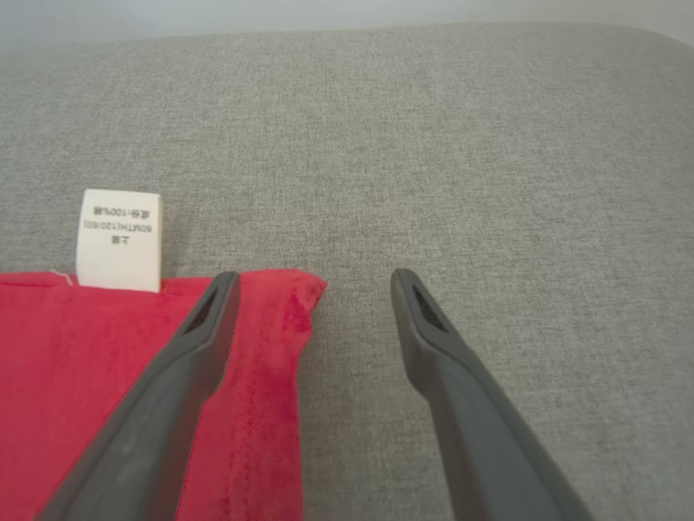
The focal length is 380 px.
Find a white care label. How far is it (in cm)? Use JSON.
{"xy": [120, 229], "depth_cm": 12.1}
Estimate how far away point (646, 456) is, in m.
0.11
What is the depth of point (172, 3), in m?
0.35
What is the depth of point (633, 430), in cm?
11.4
